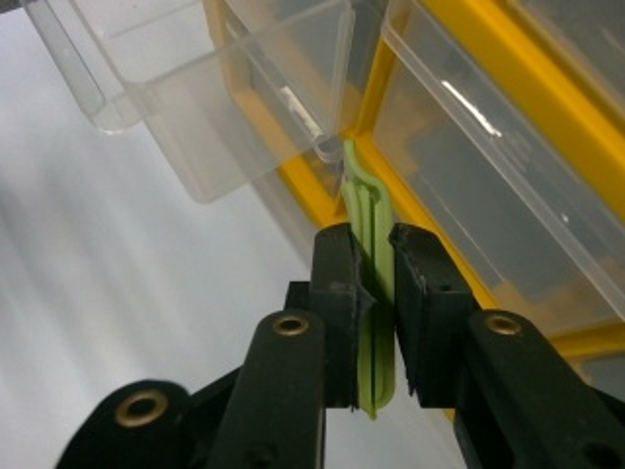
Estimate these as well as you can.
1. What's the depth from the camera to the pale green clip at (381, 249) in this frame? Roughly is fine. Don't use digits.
nine centimetres
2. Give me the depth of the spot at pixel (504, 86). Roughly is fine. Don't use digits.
eleven centimetres
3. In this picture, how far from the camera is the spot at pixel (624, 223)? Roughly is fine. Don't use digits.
ten centimetres
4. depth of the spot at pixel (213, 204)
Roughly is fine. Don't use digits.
thirty-one centimetres
